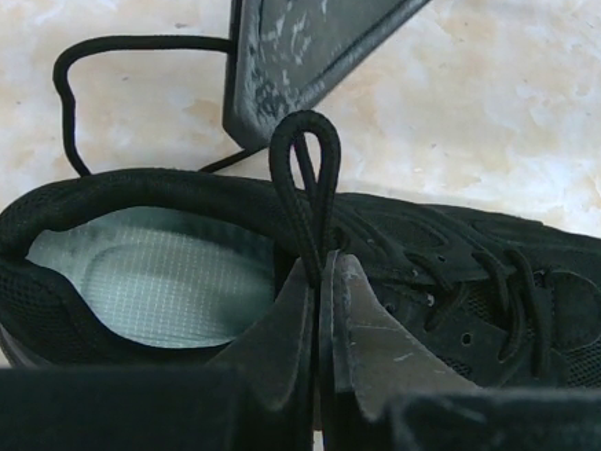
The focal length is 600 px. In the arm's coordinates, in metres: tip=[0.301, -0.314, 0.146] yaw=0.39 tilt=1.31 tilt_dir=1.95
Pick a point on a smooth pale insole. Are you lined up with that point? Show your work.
Smooth pale insole: at (167, 270)
Going straight down, the gripper lands at: (316, 361)
Gap right in the picture ~ -0.051 m
Gap up in the picture ~ 0.015 m
Picture right, in the arm's axes = (cos(yaw), sin(yaw)) = (cos(0.39), sin(0.39)) = (0.925, 0.380)
Picture up, in the arm's axes = (-sin(yaw), cos(yaw)) = (-0.380, 0.925)
Move = gap right * picture right + gap up * picture up = -0.051 * (0.925, 0.380) + 0.015 * (-0.380, 0.925) = (-0.053, -0.006) m
Goal = tip + move = (0.301, -0.314) + (-0.053, -0.006) = (0.248, -0.320) m
Distance to move = sqrt((-0.053)**2 + (-0.006)**2) = 0.053 m
Lined up (within 0.02 m)? 0.053 >= 0.02, so no
